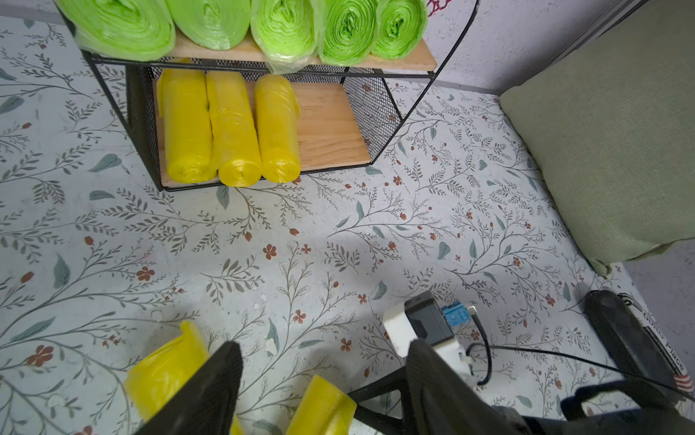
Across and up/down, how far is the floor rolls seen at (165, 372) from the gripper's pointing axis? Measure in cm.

12.5 cm left, then 9.5 cm down

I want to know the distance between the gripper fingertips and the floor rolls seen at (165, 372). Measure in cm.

Approx. 16.5 cm

